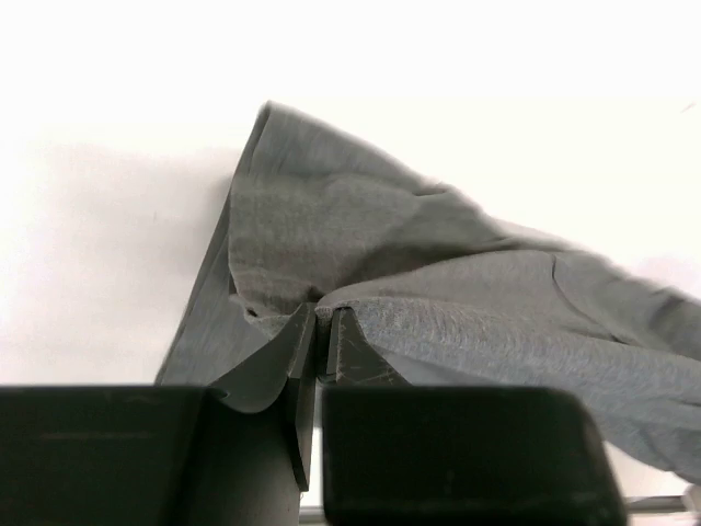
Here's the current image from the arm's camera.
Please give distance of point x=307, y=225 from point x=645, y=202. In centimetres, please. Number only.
31.9
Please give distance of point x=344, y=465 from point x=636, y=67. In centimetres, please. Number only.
41.9
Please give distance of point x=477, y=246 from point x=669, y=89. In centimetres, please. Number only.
20.3
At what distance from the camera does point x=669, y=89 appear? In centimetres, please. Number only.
35.0
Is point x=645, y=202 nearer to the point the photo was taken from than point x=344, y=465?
Nope
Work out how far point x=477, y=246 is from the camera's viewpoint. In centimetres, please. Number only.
35.9
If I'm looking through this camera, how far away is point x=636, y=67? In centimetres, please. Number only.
33.5
